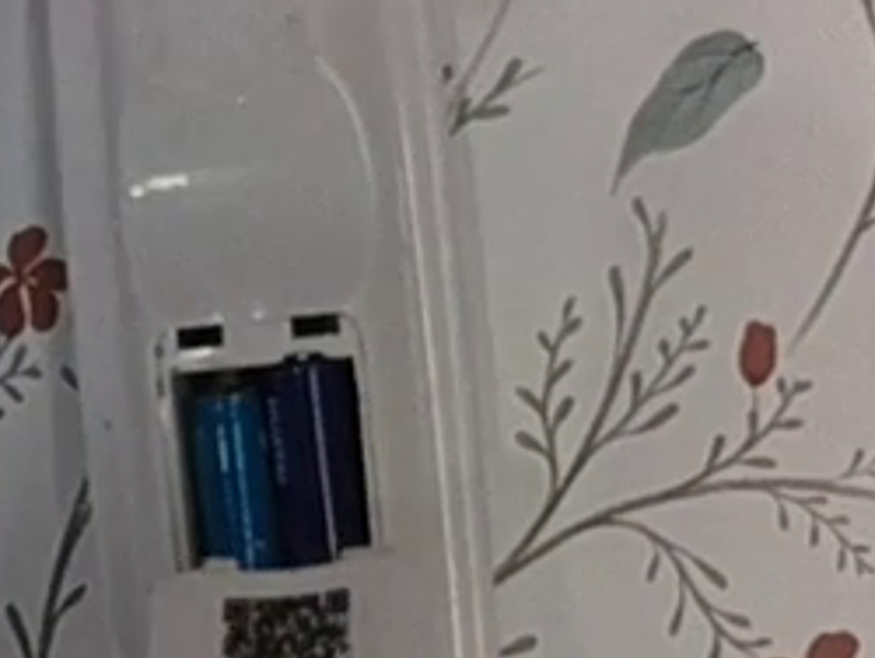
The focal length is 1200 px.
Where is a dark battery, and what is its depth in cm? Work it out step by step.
Location: (320, 481)
Edge pixels: (276, 464), (363, 456)
Size in pixels = √((363 − 276)² + (464 − 456)²) = 87 px
Actual size ≈ 1.0 cm
Depth = focal length × actual size ÷ size in pixels = 1200 × 1.0 ÷ 87 = 13.8 cm
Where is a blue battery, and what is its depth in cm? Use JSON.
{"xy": [236, 505], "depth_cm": 14.0}
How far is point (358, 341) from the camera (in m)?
0.136
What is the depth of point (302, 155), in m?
0.136
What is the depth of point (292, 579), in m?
0.098
